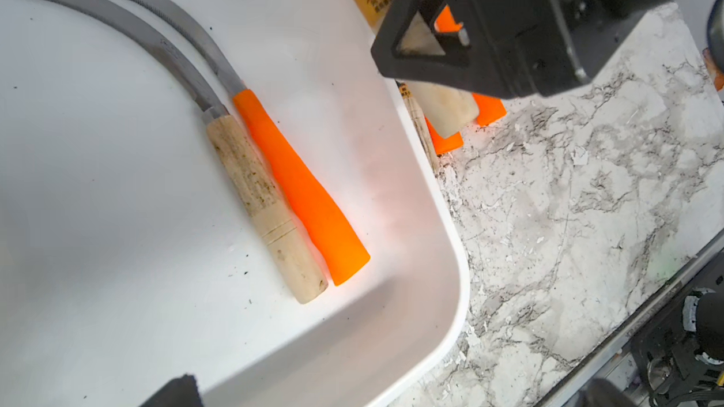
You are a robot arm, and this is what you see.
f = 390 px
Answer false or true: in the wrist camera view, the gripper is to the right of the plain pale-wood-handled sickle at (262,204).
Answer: true
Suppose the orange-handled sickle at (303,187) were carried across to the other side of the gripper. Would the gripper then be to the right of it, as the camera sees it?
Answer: no
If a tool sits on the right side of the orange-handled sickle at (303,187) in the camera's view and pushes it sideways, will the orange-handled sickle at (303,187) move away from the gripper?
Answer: yes
